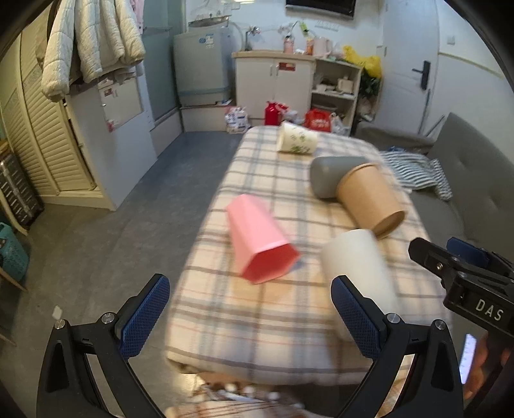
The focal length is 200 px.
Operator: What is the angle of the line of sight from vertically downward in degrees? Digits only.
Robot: 46
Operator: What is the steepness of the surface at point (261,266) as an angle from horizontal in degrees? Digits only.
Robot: 86
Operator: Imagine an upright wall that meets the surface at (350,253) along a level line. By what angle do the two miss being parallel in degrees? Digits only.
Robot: 61
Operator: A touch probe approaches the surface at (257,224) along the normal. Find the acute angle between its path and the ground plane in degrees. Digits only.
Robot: 83
